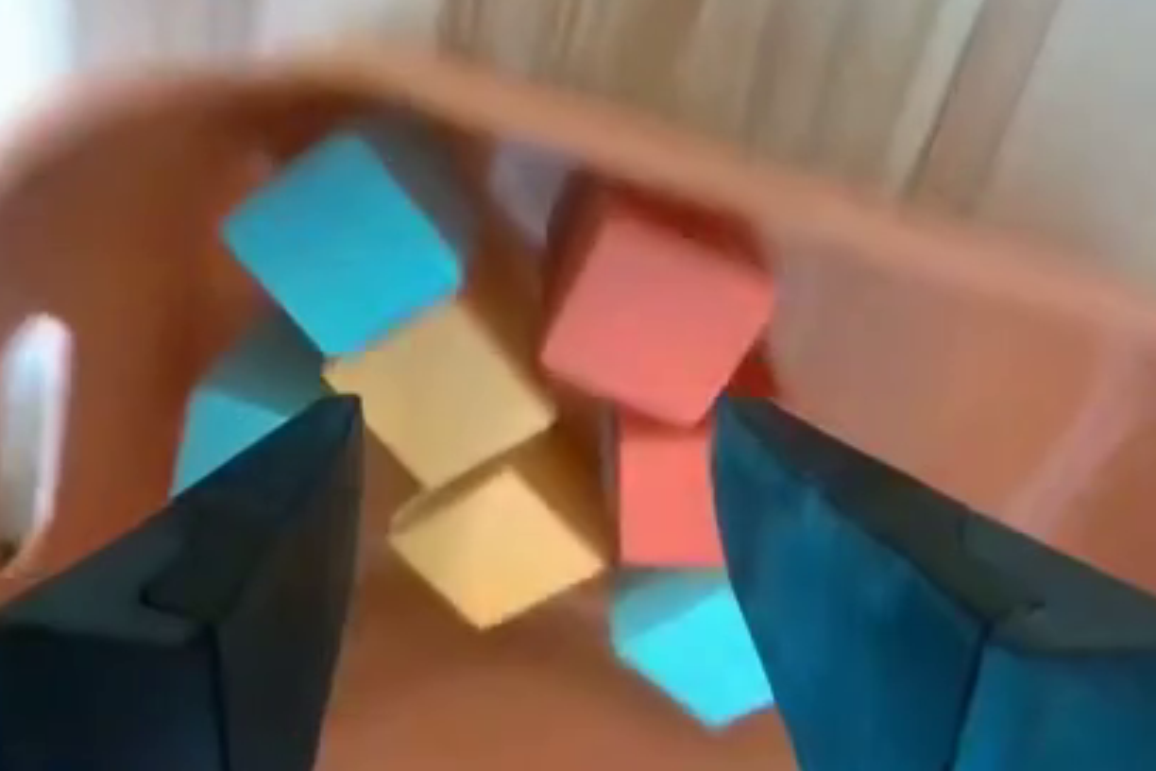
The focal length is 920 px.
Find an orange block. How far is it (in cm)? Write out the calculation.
Location: (661, 290)
Edge pixels: (557, 281), (756, 339)
Size in the image = sqrt((756 - 557)**2 + (339 - 281)**2) = 207 px
True size ~ 3.3 cm
Distance from the camera = focal length * true size / size in the image = 920 * 3.3 / 207 = 14.7 cm
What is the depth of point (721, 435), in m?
0.102
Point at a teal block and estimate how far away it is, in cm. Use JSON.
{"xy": [687, 650], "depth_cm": 18.0}
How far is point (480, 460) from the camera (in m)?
0.165
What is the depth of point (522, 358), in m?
0.159
